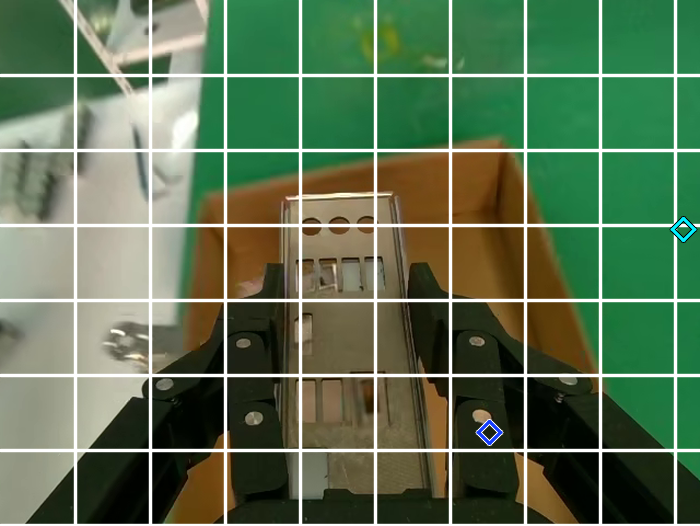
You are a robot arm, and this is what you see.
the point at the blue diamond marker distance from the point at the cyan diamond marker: 0.273 m
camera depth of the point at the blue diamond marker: 0.092 m
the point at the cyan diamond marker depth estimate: 0.298 m
